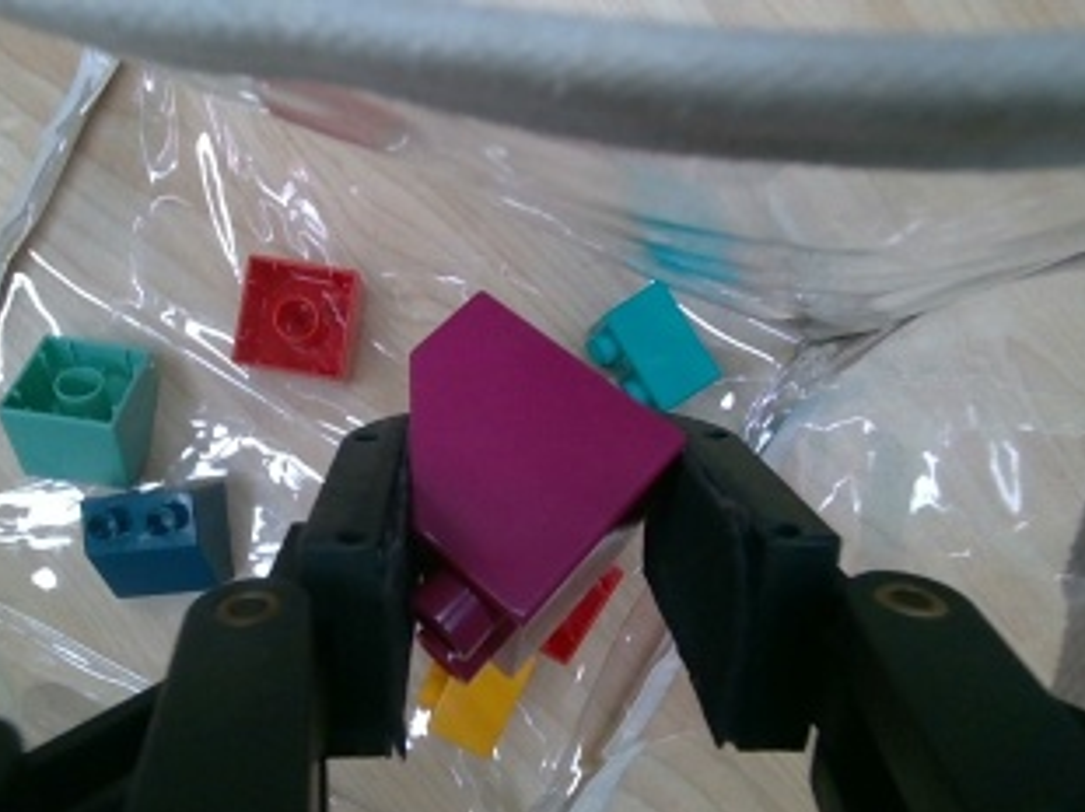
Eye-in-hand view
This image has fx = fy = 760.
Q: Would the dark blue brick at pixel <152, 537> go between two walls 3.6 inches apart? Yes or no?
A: yes
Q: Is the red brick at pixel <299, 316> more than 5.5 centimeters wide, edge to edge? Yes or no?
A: no
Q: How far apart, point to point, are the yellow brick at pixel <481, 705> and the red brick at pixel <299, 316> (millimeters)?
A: 119 millimeters
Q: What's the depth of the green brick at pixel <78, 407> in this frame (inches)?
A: 8.4 inches
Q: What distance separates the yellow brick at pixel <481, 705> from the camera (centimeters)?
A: 20.6 centimeters
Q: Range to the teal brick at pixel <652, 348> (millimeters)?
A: 204 millimeters
